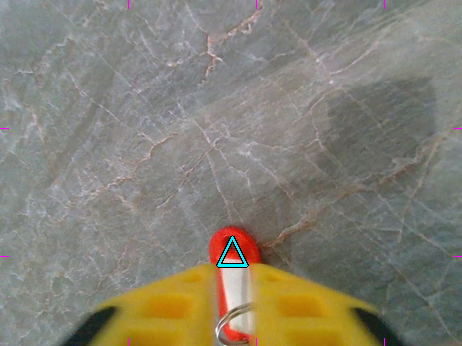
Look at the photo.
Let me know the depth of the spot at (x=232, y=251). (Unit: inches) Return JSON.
{"estimate_in": 4.1}
